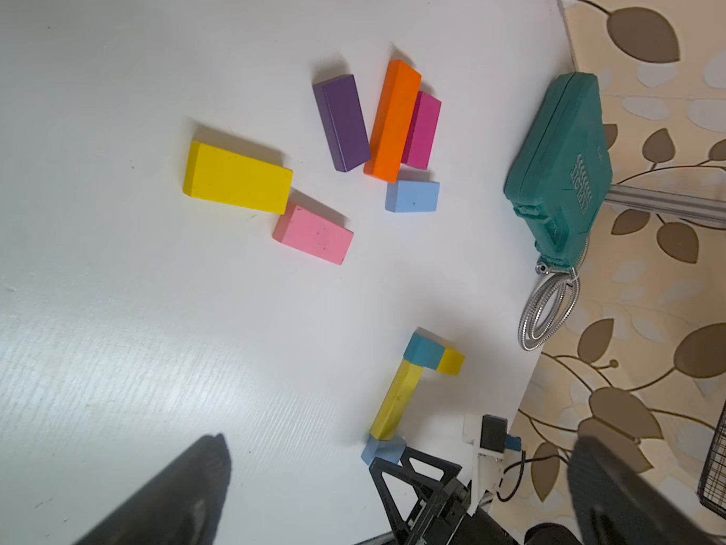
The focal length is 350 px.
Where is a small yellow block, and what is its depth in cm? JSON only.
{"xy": [226, 177], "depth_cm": 21.2}
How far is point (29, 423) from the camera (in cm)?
18.9
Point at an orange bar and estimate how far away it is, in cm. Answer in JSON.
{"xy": [402, 84], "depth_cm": 29.0}
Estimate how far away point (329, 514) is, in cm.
39.5
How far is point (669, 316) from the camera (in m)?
0.721
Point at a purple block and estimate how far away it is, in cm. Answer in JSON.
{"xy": [338, 104], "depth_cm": 25.5}
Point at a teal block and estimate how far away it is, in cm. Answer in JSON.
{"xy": [423, 353], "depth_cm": 41.6}
